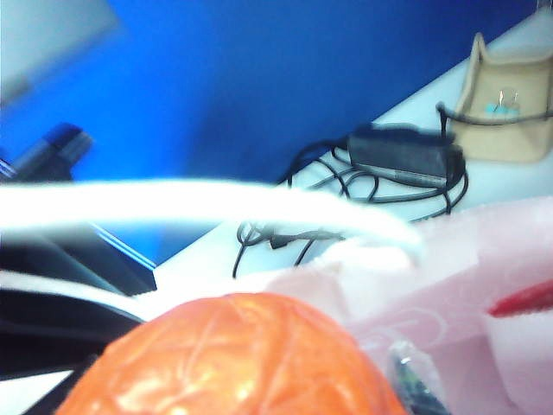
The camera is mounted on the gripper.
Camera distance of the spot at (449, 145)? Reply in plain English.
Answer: From the viewpoint of this photo, the spot at (449, 145) is 38.4cm away.
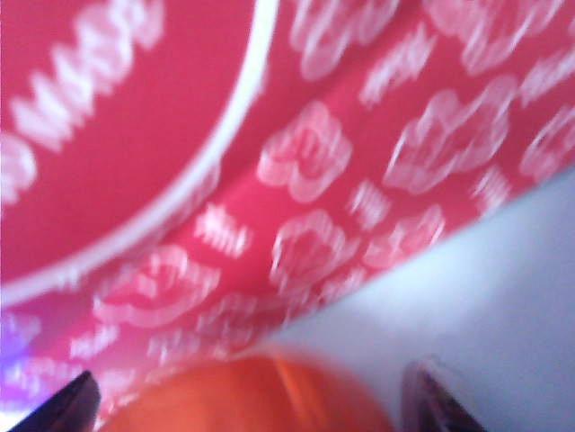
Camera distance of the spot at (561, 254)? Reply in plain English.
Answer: From the viewpoint of this photo, the spot at (561, 254) is 10.3cm away.
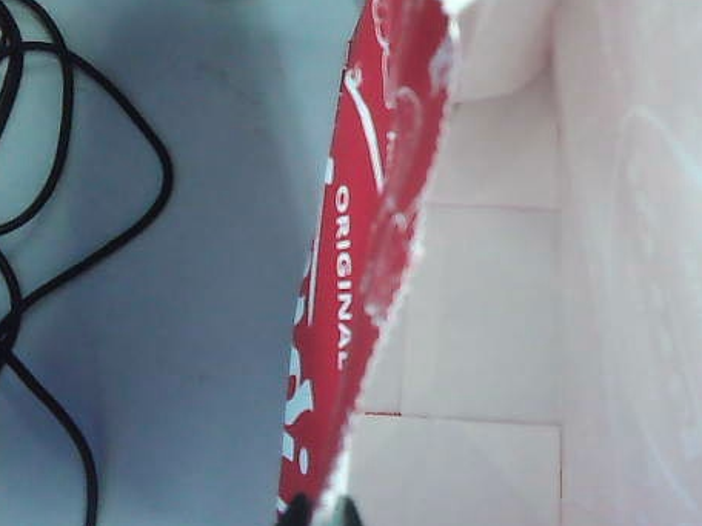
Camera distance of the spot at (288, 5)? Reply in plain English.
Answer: From the viewpoint of this photo, the spot at (288, 5) is 34.3cm away.
